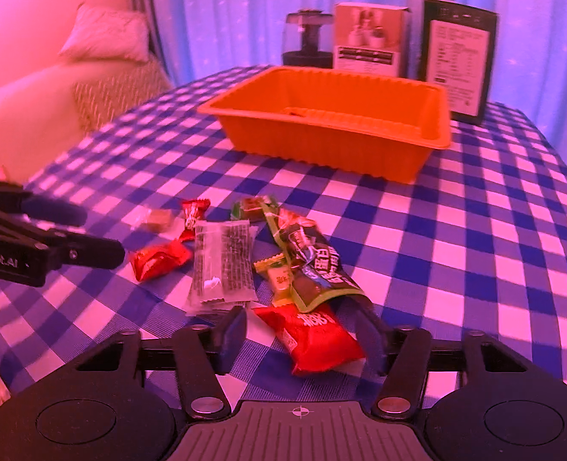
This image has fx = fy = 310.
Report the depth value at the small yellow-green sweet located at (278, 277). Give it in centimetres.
21.1 cm
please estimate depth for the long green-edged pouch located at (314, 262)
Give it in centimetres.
20.0 cm
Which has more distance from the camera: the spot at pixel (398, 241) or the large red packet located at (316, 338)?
the spot at pixel (398, 241)
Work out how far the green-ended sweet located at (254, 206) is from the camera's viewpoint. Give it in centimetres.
27.2 cm
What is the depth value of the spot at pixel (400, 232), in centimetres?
25.7 cm
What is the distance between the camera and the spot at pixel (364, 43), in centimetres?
52.4 cm
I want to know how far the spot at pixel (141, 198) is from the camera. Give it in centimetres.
32.1 cm
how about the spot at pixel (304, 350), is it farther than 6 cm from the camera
yes
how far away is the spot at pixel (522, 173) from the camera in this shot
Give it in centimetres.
32.8 cm
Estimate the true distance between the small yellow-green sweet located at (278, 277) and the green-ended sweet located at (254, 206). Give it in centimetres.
8.2 cm
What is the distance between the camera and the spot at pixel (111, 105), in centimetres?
111.6 cm
